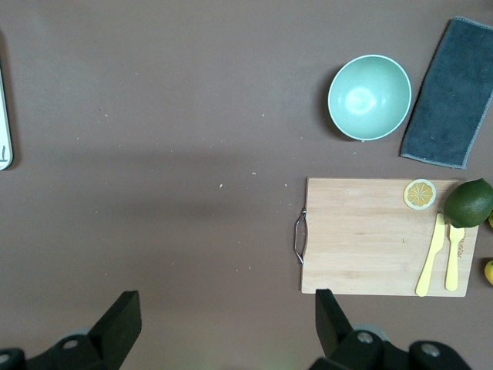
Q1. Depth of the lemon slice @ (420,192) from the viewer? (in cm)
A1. 54.7

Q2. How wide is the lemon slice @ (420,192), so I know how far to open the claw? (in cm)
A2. 5.8

